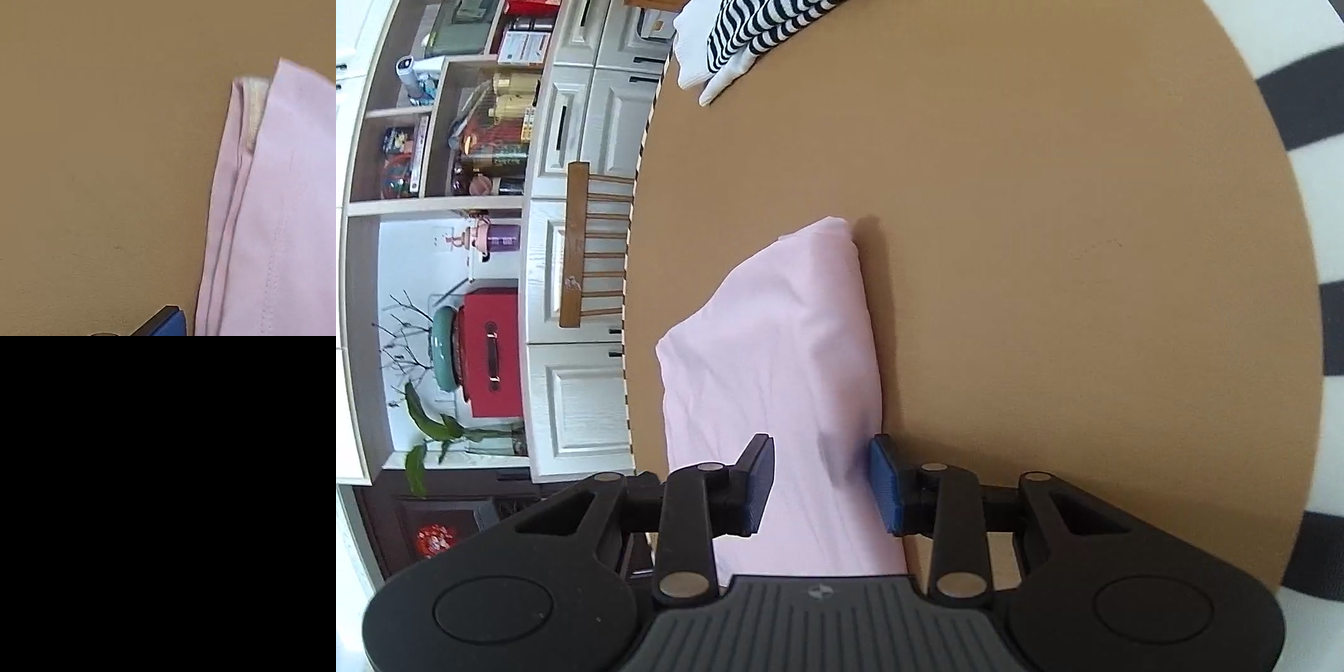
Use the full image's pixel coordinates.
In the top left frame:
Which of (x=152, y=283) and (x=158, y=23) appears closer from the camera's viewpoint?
(x=152, y=283)

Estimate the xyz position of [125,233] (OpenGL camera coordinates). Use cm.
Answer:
(-1.7, -2.5, -17.8)

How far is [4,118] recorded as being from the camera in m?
0.182

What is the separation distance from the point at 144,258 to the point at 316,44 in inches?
6.37

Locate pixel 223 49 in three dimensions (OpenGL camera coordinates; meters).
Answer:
(0.026, 0.060, -0.231)

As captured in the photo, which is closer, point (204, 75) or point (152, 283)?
point (152, 283)

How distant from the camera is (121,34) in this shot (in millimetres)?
218

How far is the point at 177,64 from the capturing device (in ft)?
0.723

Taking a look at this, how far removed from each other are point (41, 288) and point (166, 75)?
11.2cm

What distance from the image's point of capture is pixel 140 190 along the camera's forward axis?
18.8 centimetres

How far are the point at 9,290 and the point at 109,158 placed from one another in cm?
6.7

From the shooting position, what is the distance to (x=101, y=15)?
0.219 metres

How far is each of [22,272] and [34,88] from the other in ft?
0.256

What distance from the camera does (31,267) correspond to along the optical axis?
15.9 centimetres

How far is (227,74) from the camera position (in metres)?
0.226

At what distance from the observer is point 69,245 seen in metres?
0.167

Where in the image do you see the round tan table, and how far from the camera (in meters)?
(4, 22), 0.204 meters
